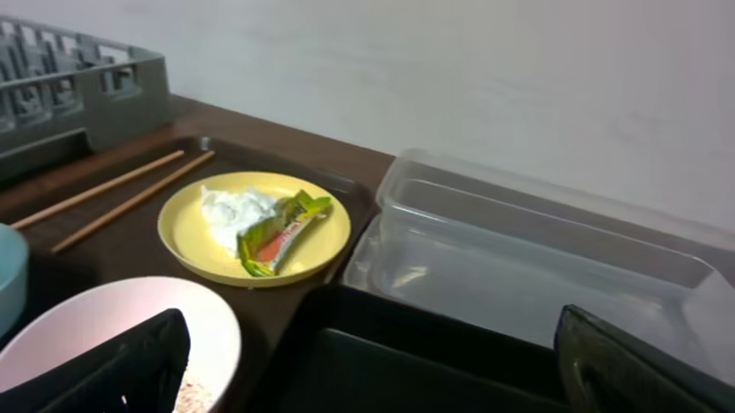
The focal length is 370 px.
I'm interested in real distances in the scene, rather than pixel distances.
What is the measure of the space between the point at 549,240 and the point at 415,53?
12.85 inches

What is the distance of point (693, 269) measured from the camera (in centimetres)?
34.7

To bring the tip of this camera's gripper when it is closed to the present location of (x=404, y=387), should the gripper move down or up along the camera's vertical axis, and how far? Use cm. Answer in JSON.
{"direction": "down", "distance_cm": 9.3}

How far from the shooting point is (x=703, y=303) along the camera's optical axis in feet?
1.109

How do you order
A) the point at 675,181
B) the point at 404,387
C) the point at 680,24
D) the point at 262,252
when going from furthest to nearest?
the point at 675,181 → the point at 680,24 → the point at 262,252 → the point at 404,387

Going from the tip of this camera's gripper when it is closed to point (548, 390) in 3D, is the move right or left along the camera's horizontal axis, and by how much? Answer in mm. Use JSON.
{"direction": "right", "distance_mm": 135}

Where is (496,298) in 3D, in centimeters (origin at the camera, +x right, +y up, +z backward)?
(12.5, -8.9, -35.0)

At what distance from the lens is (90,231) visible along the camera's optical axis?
34.1 centimetres

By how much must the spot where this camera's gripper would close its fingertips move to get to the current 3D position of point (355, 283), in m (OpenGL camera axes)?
(-0.008, -0.036, -0.242)

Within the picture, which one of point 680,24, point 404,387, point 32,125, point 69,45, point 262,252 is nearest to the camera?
point 404,387

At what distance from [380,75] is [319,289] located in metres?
0.393

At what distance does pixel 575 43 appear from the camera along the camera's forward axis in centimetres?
47.9

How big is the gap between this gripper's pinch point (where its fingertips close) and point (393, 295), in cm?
24.0

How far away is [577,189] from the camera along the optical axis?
0.553m

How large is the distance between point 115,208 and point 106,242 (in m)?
0.057

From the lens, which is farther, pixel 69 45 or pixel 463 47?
pixel 69 45

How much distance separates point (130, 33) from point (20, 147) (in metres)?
0.388

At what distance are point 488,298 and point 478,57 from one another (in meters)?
0.344

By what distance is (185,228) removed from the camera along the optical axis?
363mm

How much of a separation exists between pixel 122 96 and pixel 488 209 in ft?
1.610

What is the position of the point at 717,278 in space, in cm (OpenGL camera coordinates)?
(31.8, -6.6, -33.3)

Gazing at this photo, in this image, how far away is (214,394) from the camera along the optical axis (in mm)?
213

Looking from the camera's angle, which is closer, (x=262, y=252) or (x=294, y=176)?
(x=262, y=252)

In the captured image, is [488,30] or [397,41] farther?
[397,41]

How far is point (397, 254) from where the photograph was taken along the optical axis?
37.3cm

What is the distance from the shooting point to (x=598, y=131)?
1.683ft

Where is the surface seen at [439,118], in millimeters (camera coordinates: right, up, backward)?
(115, 133, -572)
